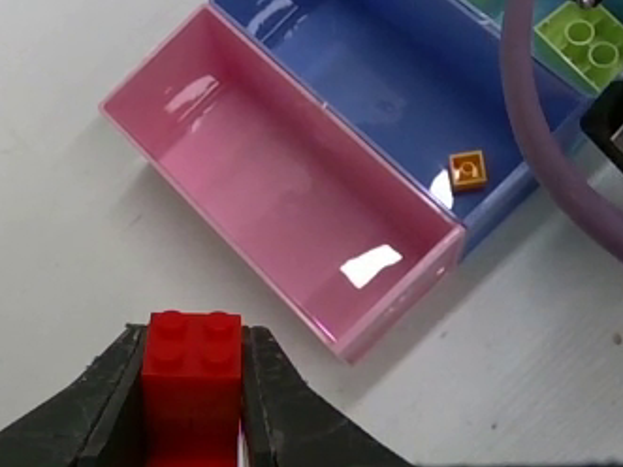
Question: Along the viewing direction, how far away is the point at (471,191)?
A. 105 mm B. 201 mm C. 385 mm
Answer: C

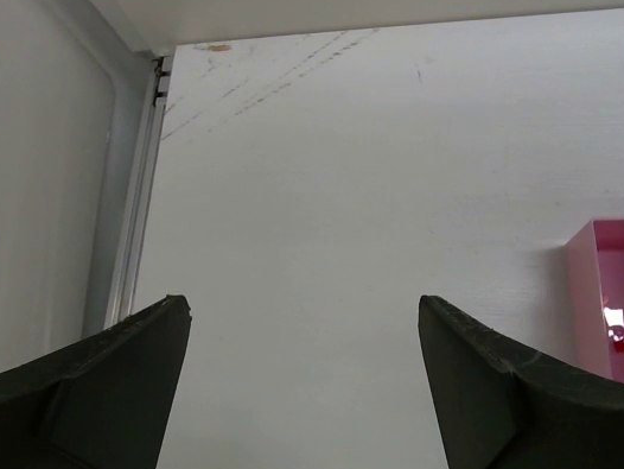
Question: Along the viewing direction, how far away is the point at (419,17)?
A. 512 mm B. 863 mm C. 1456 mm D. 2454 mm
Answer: A

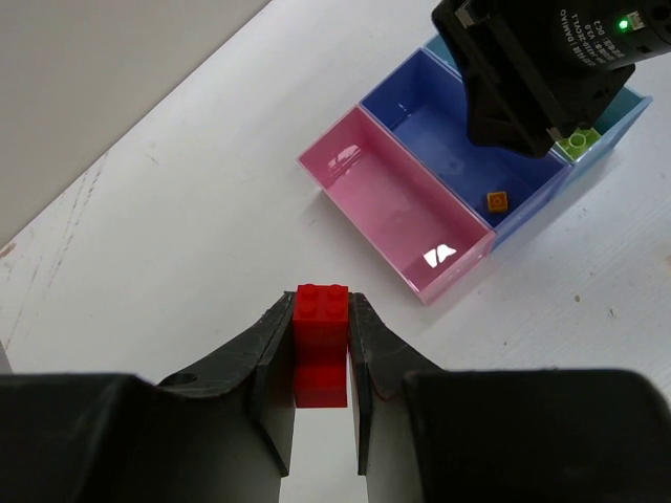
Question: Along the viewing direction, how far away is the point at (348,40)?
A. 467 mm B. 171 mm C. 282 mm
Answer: A

